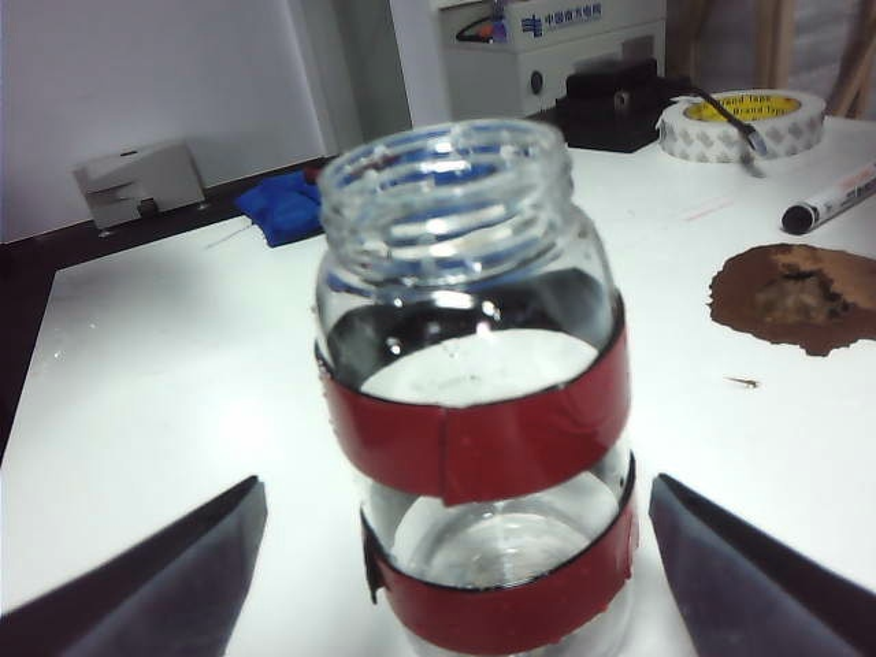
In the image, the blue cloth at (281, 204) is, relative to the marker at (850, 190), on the left.
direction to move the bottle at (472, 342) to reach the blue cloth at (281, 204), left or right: left
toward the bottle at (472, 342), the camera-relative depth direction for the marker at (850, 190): closer
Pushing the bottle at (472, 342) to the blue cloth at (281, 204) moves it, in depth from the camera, farther
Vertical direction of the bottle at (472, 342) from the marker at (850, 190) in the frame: down
